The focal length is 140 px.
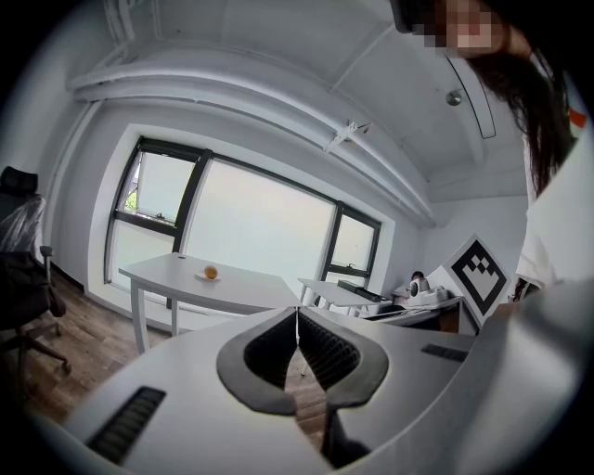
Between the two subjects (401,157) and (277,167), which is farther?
(401,157)

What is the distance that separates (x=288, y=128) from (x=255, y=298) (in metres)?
1.274

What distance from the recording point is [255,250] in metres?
1.469

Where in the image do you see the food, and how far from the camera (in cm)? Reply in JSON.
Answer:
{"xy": [211, 273], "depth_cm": 65.4}

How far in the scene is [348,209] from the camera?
1839mm

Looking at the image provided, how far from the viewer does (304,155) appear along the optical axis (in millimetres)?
1286

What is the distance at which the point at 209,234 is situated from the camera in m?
1.291

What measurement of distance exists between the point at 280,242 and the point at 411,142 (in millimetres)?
2627

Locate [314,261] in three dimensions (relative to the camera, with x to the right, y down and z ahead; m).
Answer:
(0.209, 0.303, 1.731)

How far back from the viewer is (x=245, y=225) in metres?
1.422

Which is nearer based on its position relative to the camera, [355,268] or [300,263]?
[300,263]

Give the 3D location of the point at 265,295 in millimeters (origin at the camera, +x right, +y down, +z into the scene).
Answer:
(-163, 302, 681)

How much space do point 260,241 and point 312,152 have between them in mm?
1088

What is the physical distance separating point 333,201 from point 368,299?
1217 millimetres

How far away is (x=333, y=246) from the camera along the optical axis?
1.740 metres

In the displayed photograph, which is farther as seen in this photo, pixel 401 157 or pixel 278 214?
pixel 401 157

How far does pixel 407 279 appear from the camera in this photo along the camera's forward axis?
2079 millimetres

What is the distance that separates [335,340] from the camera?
6.6 centimetres
